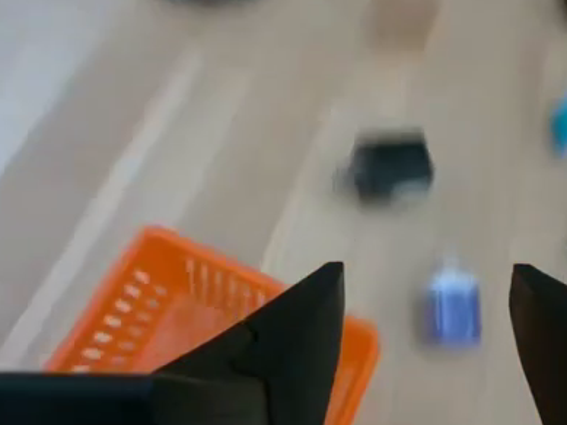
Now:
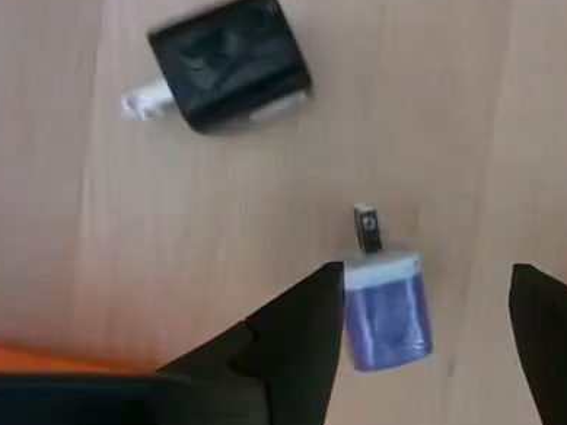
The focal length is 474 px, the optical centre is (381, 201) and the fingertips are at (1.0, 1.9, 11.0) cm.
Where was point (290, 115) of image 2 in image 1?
[413, 204]
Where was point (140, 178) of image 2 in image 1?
[319, 224]
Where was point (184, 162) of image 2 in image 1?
[346, 221]
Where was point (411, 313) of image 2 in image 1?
[469, 313]
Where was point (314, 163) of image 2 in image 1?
[421, 231]
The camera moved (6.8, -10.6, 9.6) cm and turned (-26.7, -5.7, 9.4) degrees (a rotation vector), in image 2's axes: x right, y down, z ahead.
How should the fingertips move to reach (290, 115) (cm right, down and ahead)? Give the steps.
In image 1: (413, 204)
Lens distortion: small
Corrected for the turn = (413, 204) rotated by (26.7, 5.7, -9.4) degrees = (448, -45)
Parallax in y = -45 - 115 = -160 px
Pixels from centre = -45 - 201 = -246 px
Depth = (focal length * move down - pixels from centre * move ahead) / parallax = (474 * (-10.6) - (-246) * 9.6) / (-160) = (-5024.4 - (-2361.6)) / (-160) = -2662.8 / (-160) = 16.6 cm
Right of the camera = (x - centre x) * depth / focal length = (290 - 381) * 16.6 / 474 = -3.2 cm
Down from the camera = (y - centre y) * depth / focal length = (115 - 201) * 16.6 / 474 = -3.0 cm
From the fingertips = (right, down, depth) - fingertips = (-3.2, -3.0, 16.6) - (1.0, 1.9, 11.0) = (-4.2, -4.9, 5.6) cm
Is that point where the fingertips would close? no
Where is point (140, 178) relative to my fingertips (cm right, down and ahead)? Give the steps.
In image 1: (319, 224)
Lens distortion: small
Corrected for the turn = (319, 224) rotated by (26.7, 5.7, -9.4) degrees = (349, 0)
Parallax in x = 349 - 140 = 209 px
Pixels from centre = 349 - 381 = -32 px
Depth = (focal length * move right - pixels from centre * move ahead) / parallax = (474 * 6.8 - (-32) * 9.6) / 209 = (3223.2 - (-307.2)) / 209 = 3530.4 / 209 = 16.9 cm
Right of the camera = (x - centre x) * depth / focal length = (140 - 381) * 16.9 / 474 = -8.6 cm
Down from the camera = (y - centre y) * depth / focal length = (178 - 201) * 16.9 / 474 = -0.8 cm
From the fingertips = (right, down, depth) - fingertips = (-8.6, -0.8, 16.9) - (1.0, 1.9, 11.0) = (-9.6, -2.7, 5.9) cm
Is that point where the fingertips would close? no
